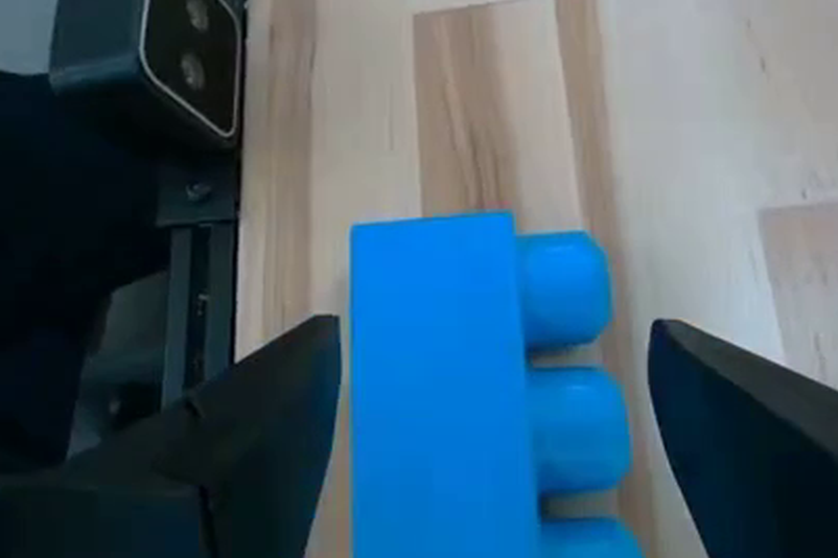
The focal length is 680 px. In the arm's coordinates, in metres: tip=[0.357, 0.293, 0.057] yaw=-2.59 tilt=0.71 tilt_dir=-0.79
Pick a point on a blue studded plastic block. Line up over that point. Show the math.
Blue studded plastic block: at (485, 433)
Going straight down, the gripper lands at: (516, 371)
Gap right in the image: about -0.006 m
Gap up in the image: about -0.012 m
Image right, in the arm's axes = (cos(yaw), sin(yaw)) = (cos(-2.59), sin(-2.59)) = (-0.852, -0.524)
Image up, in the arm's axes = (-sin(yaw), cos(yaw)) = (0.524, -0.852)
Move = gap right * image right + gap up * image up = -0.006 * (-0.852, -0.524) + (-0.012) * (0.524, -0.852) = (-0.001, 0.013) m
Goal = tip + move = (0.357, 0.293) + (-0.001, 0.013) = (0.356, 0.306) m
Length of the move = sqrt((-0.001)^2 + 0.013^2) = 0.013 m
Lined up already (within 0.02 m)? 0.013 < 0.02, so yes
